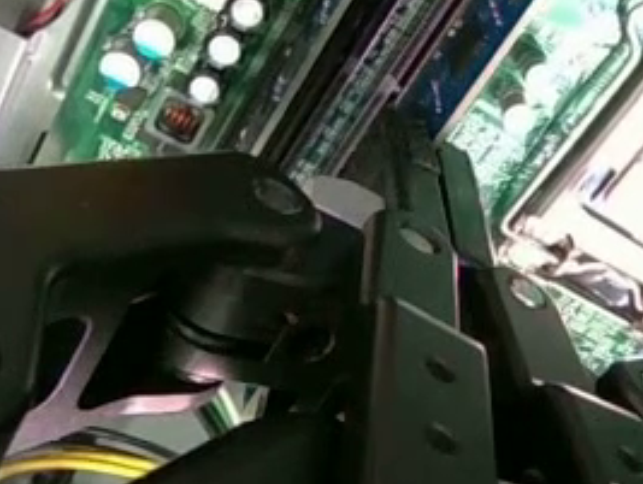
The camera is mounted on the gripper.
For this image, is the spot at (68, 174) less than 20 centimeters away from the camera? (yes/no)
yes

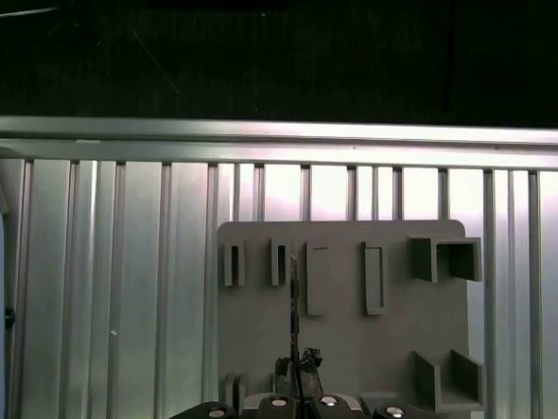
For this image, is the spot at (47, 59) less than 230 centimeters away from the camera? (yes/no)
yes

